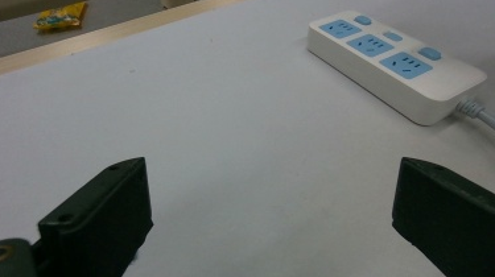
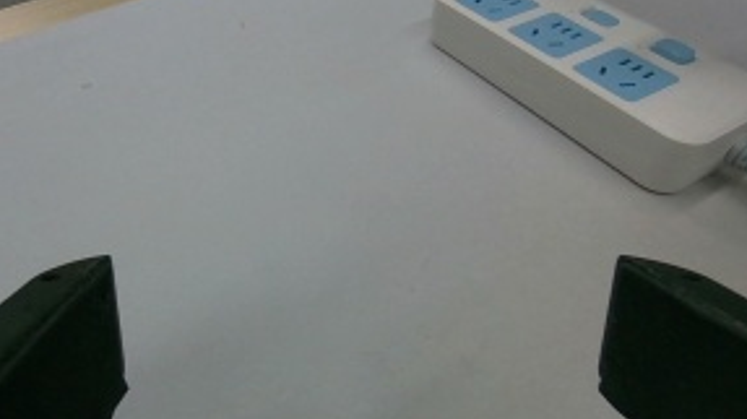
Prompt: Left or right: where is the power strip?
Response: right

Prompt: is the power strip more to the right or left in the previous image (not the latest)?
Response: right

